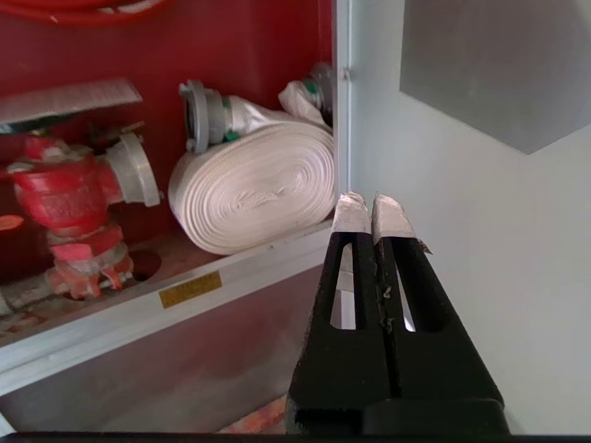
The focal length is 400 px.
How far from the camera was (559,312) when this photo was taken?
0.306m

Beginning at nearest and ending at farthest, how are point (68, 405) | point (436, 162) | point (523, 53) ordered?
point (523, 53) < point (436, 162) < point (68, 405)

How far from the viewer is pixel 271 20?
0.651 metres

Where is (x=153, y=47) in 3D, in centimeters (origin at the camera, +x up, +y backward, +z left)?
(25.1, -60.3, 20.2)

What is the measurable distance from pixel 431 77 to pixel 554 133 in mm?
154

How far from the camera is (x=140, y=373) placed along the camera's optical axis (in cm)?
66.5

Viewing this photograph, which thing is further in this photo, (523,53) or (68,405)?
(68,405)

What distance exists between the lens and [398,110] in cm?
47.5

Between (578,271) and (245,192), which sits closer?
(578,271)

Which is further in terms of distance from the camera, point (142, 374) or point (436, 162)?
point (142, 374)

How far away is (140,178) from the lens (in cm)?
56.7

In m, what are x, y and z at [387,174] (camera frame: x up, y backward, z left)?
(0.065, -0.544, -0.128)

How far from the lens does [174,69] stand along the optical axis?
629 millimetres

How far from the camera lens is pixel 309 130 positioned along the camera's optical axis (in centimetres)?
64.3

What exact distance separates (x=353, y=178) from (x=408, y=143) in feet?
0.647

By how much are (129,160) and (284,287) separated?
331 millimetres

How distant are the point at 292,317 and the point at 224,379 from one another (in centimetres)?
16.9

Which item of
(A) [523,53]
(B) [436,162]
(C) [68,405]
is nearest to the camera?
(A) [523,53]

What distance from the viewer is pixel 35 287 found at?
1.972ft

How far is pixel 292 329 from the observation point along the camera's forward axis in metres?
0.798

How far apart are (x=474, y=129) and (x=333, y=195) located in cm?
37.9

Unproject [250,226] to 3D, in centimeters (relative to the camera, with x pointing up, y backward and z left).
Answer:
(-0.9, -67.5, 7.2)

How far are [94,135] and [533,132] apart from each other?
0.555 meters
